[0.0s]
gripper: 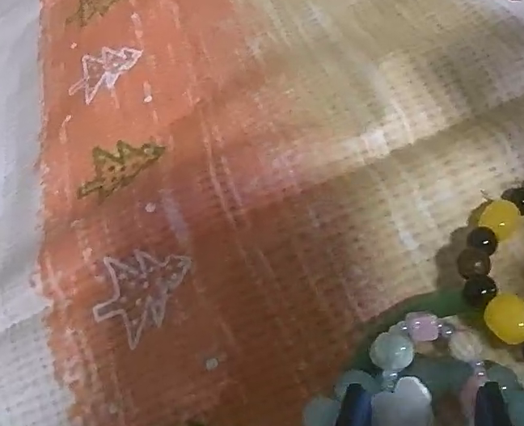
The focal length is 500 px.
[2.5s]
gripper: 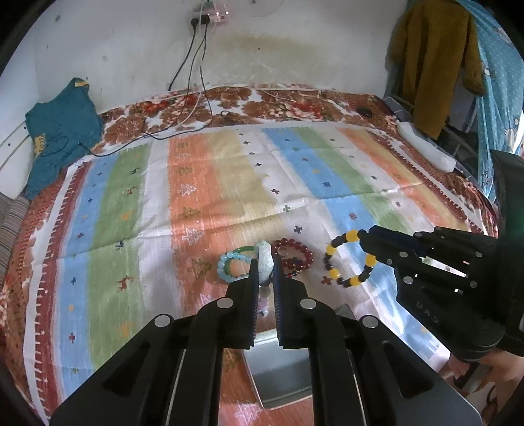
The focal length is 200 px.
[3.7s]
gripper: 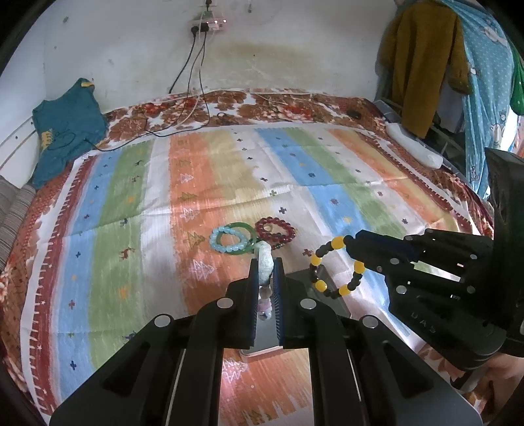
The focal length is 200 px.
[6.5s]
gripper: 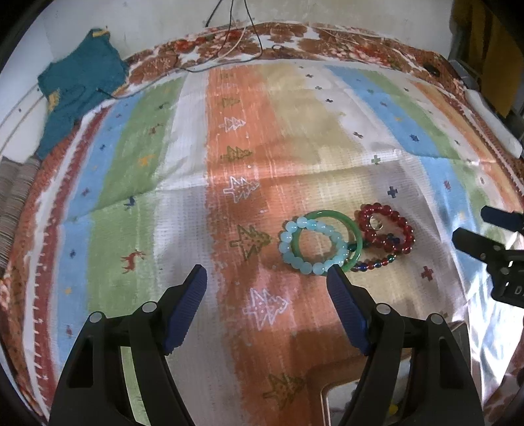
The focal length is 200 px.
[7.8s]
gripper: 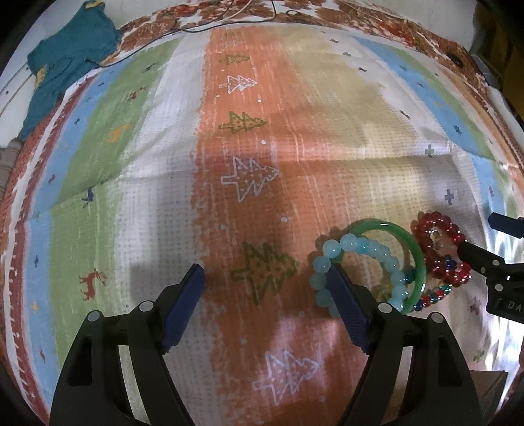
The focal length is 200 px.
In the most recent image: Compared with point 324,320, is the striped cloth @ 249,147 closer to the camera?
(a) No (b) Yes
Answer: a
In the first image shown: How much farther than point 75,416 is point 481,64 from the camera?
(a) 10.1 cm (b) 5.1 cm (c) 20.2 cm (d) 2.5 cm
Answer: d
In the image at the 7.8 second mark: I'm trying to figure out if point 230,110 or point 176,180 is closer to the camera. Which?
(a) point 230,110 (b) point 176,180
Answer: b
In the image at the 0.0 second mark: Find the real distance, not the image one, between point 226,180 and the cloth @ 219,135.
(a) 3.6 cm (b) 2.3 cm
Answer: b
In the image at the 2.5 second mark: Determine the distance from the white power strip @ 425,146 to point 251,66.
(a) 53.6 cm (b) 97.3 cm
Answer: b
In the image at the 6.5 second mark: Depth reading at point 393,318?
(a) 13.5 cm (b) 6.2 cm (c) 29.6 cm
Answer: b
